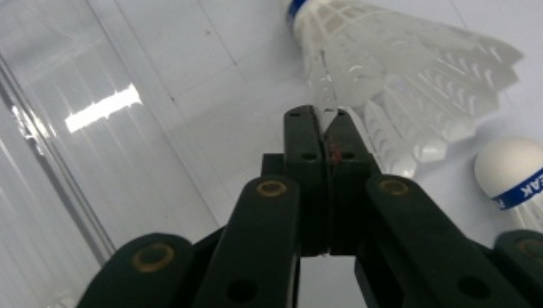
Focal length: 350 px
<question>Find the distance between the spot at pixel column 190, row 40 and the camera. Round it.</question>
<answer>Depth: 15 cm.</answer>
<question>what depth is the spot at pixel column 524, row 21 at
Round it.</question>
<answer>Its depth is about 14 cm.</answer>
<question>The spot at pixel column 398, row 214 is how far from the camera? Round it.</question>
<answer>The camera is 7 cm from the spot at pixel column 398, row 214.</answer>
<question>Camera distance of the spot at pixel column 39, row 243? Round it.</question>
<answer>Estimated at 15 cm.</answer>
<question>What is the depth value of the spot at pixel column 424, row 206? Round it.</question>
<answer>7 cm.</answer>
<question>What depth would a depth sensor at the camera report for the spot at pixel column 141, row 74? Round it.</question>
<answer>Roughly 15 cm.</answer>
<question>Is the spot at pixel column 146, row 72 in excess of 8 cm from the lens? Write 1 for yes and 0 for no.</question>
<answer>1</answer>
